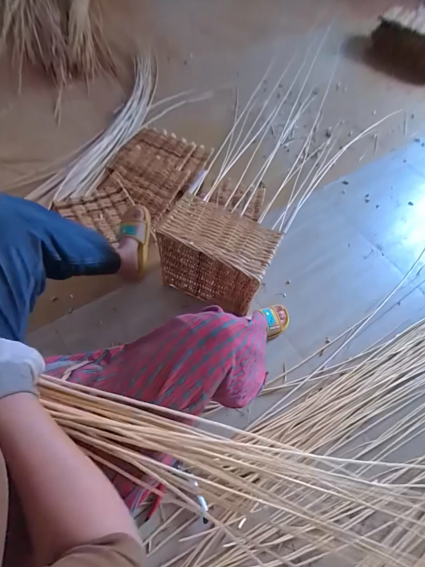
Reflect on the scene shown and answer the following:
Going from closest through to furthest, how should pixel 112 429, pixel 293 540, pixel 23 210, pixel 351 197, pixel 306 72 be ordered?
pixel 112 429 → pixel 23 210 → pixel 293 540 → pixel 306 72 → pixel 351 197

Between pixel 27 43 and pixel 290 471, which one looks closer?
pixel 290 471

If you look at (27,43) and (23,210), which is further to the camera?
(27,43)

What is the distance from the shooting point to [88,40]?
5.632 ft

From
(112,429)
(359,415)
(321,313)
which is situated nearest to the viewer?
(112,429)

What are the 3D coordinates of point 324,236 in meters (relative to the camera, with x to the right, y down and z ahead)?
(0.439, -0.177, 1.147)

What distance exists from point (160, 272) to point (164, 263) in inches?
2.64

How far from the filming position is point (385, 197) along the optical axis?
1.335 metres

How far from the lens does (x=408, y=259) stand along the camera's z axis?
1.174 metres

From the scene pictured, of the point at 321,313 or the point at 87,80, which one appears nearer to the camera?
the point at 321,313

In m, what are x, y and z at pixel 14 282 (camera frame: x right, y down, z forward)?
(-0.364, 0.002, 0.549)

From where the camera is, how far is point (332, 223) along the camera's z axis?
3.920 feet

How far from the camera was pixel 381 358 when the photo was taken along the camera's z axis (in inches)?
36.55

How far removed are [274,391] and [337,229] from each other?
0.714 m

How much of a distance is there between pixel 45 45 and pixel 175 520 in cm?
202.2

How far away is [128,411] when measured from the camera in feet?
1.365

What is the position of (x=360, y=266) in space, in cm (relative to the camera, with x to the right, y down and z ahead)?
(57.8, -5.9, 112.9)

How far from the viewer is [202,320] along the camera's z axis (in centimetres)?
48.8

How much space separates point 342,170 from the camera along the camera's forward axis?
5.109 ft

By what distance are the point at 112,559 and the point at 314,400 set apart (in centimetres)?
74.9

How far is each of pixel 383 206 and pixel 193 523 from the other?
1394 millimetres

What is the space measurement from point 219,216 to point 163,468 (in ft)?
2.018

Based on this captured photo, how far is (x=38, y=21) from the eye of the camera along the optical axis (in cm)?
151.8
